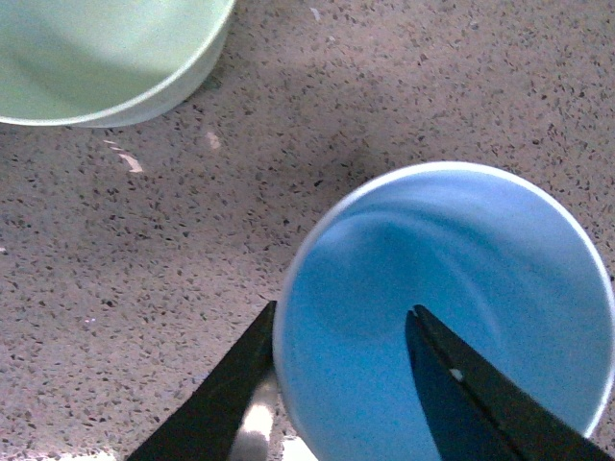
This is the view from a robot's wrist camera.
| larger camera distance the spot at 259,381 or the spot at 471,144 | The spot at 471,144 |
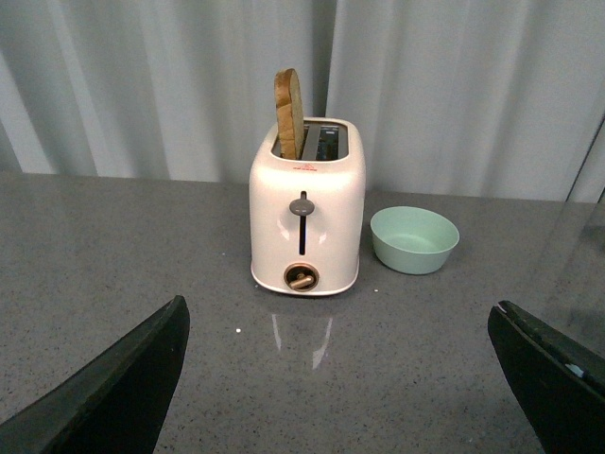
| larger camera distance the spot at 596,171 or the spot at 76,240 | The spot at 596,171 |
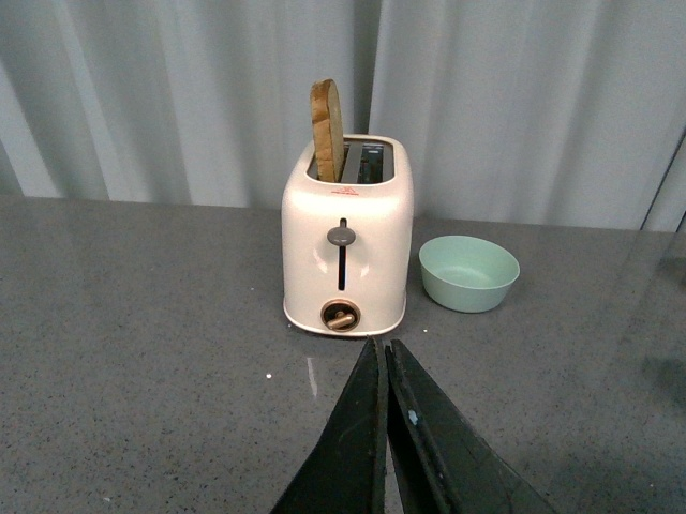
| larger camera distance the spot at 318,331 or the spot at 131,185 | The spot at 131,185 |
